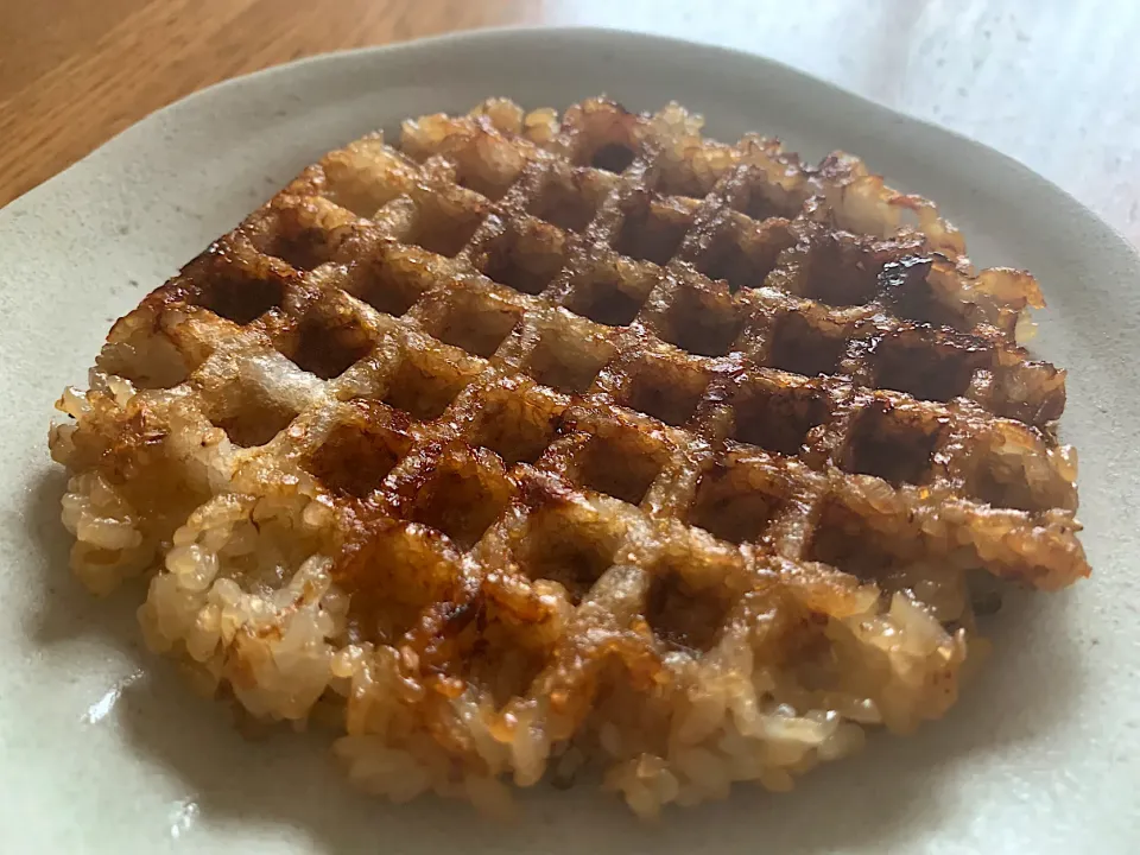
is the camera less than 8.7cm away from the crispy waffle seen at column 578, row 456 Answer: nope
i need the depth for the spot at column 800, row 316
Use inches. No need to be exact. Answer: The spot at column 800, row 316 sits about 8in away.
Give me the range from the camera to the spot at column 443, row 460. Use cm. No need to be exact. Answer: 20cm or so.
